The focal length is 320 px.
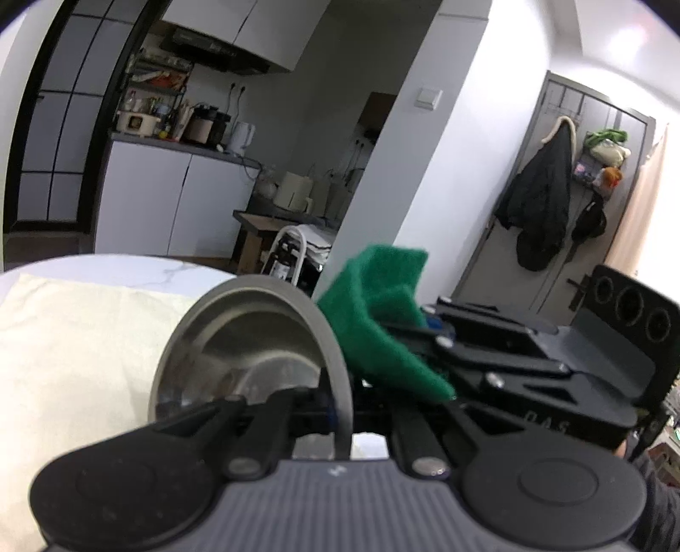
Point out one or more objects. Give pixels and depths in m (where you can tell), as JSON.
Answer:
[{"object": "steel bowl", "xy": [238, 344]}, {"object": "cream cloth", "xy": [73, 332], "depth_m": 0.197}, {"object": "desk", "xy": [127, 266], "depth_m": 0.328}, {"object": "kitchen counter", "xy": [170, 144], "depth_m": 1.347}]

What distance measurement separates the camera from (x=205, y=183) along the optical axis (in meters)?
1.626

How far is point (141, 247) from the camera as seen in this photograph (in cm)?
156.0

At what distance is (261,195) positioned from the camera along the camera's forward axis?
6.833ft

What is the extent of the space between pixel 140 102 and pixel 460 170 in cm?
180.9

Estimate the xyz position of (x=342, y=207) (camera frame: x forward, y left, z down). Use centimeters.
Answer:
(222.8, -4.8, -67.3)

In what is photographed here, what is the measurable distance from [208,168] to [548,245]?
1.851 metres

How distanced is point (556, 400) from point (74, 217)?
2395mm

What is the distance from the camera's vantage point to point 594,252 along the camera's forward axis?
1160 millimetres

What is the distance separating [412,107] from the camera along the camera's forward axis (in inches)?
37.83

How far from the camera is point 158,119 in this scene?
1314 millimetres

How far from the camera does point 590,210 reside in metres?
1.110

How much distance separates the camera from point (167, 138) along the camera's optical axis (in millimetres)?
1503

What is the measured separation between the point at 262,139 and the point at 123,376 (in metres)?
2.370

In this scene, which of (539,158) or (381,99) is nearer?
(539,158)

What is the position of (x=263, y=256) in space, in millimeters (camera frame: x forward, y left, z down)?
(1353, 320, -194)

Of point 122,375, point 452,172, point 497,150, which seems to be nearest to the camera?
point 122,375

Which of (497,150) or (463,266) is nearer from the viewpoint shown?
(497,150)
